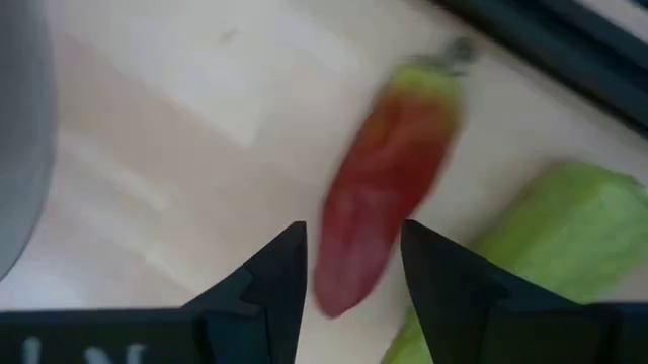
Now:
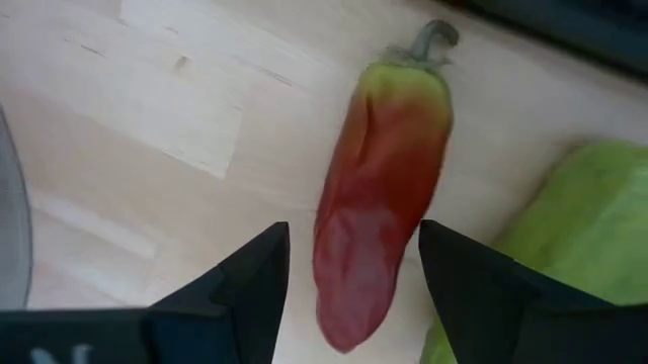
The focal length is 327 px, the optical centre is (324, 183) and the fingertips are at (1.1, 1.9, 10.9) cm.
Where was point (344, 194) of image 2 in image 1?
[359, 171]
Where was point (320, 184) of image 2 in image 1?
[334, 164]
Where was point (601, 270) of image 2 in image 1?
[561, 270]
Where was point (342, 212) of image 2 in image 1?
[354, 187]
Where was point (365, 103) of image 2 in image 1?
[394, 96]
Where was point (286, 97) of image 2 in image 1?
[318, 84]
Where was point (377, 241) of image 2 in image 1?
[381, 217]
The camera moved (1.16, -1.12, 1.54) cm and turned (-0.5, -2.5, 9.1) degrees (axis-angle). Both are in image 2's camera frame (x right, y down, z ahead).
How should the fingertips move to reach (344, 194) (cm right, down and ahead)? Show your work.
Same point in image 1: (359, 171)
Lens distortion: small
With the camera's turn undone = (359, 171) rotated by (0.5, 2.5, -9.1) degrees = (371, 162)
Parallax in y = 162 - 194 = -32 px
Pixels from centre = 162 - 183 = -21 px
Depth = (focal length * move down - pixels from centre * move ahead) / parallax = (327 * (-1.12) - (-21) * 1.54) / (-32) = (-366.24 - (-32.34)) / (-32) = -333.9 / (-32) = 10.4 cm
Right of the camera = (x - centre x) * depth / focal length = (344 - 324) * 10.4 / 327 = 0.6 cm
Down from the camera = (y - centre y) * depth / focal length = (194 - 183) * 10.4 / 327 = 0.3 cm
Offset = (right, down, depth) - fingertips = (0.6, 0.3, 10.4) - (1.1, 1.9, 10.9) = (-0.5, -1.6, -0.5) cm
Would the fingertips close on that exact spot? maybe
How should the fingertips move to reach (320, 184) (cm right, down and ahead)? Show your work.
Same point in image 1: (334, 164)
Lens distortion: small
With the camera's turn undone = (334, 164) rotated by (0.5, 2.5, -9.1) degrees = (345, 159)
Parallax in x = 345 - 320 = 25 px
Pixels from centre = 345 - 324 = 21 px
Depth = (focal length * move right - pixels from centre * move ahead) / parallax = (327 * 1.16 - 21 * 1.54) / 25 = (379.32 - 32.34) / 25 = 346.98 / 25 = 13.9 cm
Right of the camera = (x - centre x) * depth / focal length = (320 - 324) * 13.9 / 327 = -0.2 cm
Down from the camera = (y - centre y) * depth / focal length = (184 - 183) * 13.9 / 327 = 0.0 cm
Offset = (right, down, depth) - fingertips = (-0.2, 0.0, 13.9) - (1.1, 1.9, 10.9) = (-1.3, -1.9, 3.0) cm
Would the fingertips close on that exact spot? no
